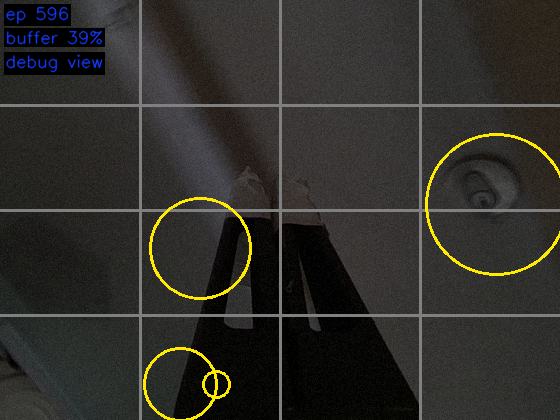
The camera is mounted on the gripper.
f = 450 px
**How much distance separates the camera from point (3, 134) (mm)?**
roughly 480 millimeters

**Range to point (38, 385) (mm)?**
roughly 676 millimeters

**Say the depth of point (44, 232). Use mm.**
roughly 538 millimeters

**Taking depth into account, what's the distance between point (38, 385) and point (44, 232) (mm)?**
roughly 297 millimeters

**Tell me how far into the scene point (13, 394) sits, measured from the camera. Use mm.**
roughly 671 millimeters

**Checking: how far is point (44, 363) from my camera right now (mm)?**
roughly 674 millimeters

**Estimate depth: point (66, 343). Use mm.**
roughly 637 millimeters

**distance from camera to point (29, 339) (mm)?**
roughly 654 millimeters

